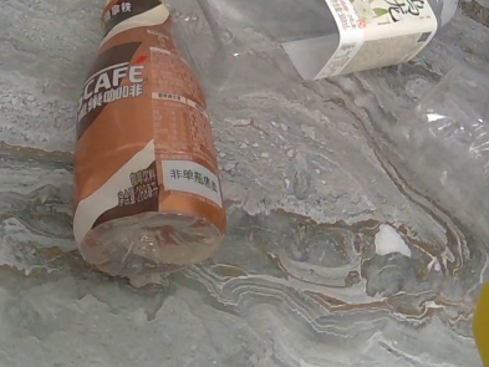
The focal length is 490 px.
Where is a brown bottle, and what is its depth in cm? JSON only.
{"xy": [146, 162], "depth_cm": 17.9}
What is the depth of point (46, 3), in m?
0.282
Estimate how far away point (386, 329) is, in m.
0.237
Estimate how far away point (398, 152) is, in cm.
29.8
